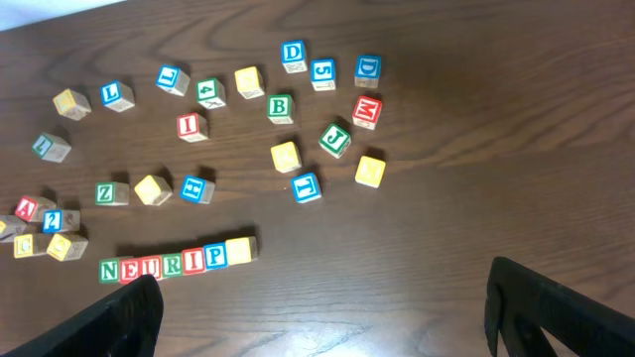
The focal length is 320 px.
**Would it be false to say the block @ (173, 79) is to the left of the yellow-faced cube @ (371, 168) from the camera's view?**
no

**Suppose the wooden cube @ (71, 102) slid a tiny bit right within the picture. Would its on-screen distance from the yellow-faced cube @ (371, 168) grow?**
no

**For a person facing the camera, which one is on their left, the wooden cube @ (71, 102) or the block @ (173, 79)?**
the block

